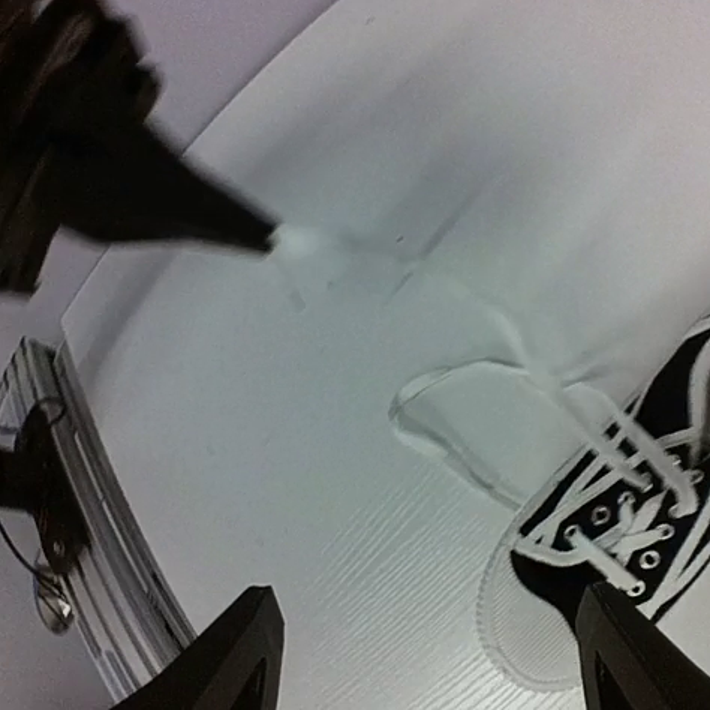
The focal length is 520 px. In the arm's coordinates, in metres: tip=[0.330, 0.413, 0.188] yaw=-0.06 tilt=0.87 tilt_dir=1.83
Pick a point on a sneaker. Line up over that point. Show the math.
Sneaker: pixel (668, 471)
Spot straight below the gripper: (543, 562)
Gap right in the image ~ 0.059 m
Gap up in the image ~ 0.035 m
Image right, in the arm's axes = (cos(yaw), sin(yaw)) = (cos(-0.06), sin(-0.06)) = (0.998, -0.060)
Image up, in the arm's axes = (-sin(yaw), cos(yaw)) = (0.060, 0.998)
Move = gap right * image right + gap up * image up = 0.059 * (0.998, -0.060) + 0.035 * (0.060, 0.998) = (0.061, 0.031) m
New position = tip + move = (0.330, 0.413) + (0.061, 0.031) = (0.391, 0.444) m
Distance to move = sqrt(0.061**2 + 0.031**2) = 0.068 m
Lined up before the move (within 0.02 m)? 0.068 >= 0.02, so no
